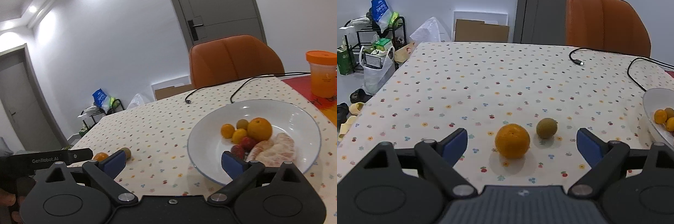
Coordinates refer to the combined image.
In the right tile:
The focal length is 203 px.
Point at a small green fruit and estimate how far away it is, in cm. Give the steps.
Location: (546, 127)
Endpoints: (546, 139), (547, 117)
Size in the image = √((547 − 546)² + (139 − 117)²) = 22 px
Actual size ≈ 2.8 cm
Distance from the camera = focal length × actual size ÷ size in the image = 203 × 2.8 ÷ 22 = 25.8 cm
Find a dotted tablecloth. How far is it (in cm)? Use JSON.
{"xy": [497, 75], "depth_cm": 37.1}
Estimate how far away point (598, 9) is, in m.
0.678
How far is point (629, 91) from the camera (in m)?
0.382
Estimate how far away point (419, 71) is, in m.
0.349
